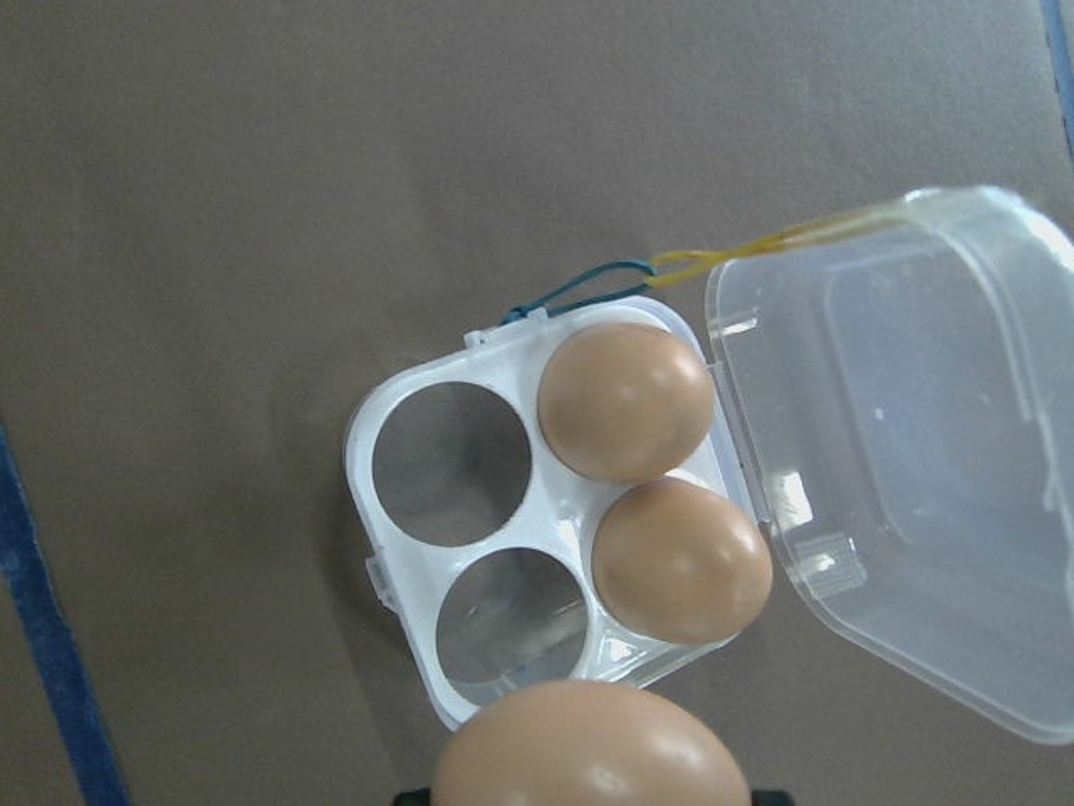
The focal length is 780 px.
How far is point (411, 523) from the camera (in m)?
0.223
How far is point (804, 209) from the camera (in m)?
0.273
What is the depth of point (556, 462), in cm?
20.8
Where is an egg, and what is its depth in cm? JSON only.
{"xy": [625, 393], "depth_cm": 18.9}
